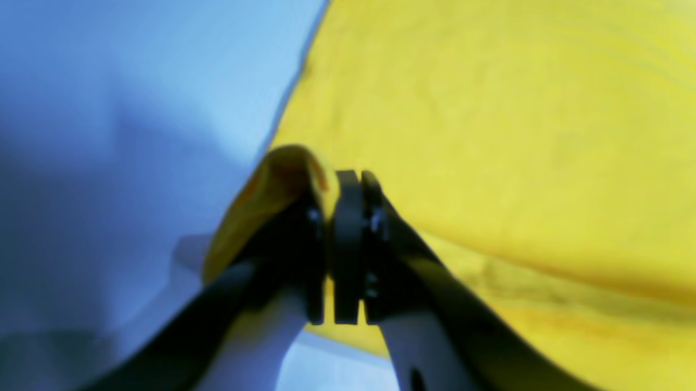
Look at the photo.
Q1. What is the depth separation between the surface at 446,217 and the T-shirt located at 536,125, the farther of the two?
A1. Around 3.0 cm deeper.

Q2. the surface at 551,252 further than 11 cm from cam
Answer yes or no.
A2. Yes

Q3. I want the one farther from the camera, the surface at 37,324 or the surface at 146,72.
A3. Probably the surface at 146,72.

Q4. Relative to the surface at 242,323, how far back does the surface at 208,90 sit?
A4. 12.6 cm, approximately.

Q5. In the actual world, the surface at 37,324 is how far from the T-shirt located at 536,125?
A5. Around 27.6 cm, point to point.

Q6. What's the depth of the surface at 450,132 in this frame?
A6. Roughly 20.9 cm.

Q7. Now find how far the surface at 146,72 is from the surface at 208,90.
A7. Estimated: 3.3 cm.

